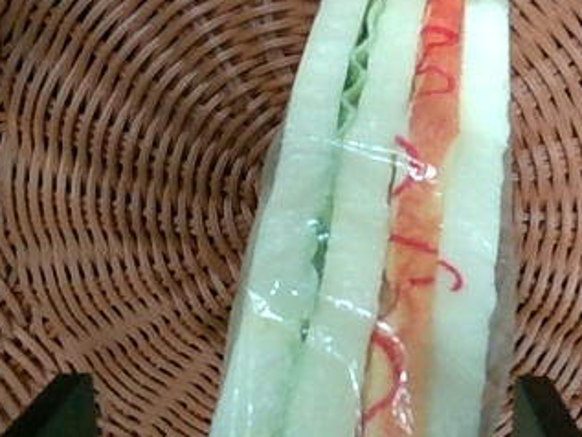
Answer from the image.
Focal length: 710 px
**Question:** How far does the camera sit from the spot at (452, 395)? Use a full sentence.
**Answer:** The spot at (452, 395) appears at a camera distance of 13.5 centimeters.

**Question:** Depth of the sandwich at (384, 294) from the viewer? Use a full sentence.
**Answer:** From the lens, the sandwich at (384, 294) is about 14.0 centimeters away.

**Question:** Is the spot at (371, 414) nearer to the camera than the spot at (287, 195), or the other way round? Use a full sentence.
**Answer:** Of the spot at (371, 414) and the spot at (287, 195), the one nearer the lens is the spot at (371, 414).

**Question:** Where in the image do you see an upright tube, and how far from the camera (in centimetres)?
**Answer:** No upright tube in view, so I can't say.

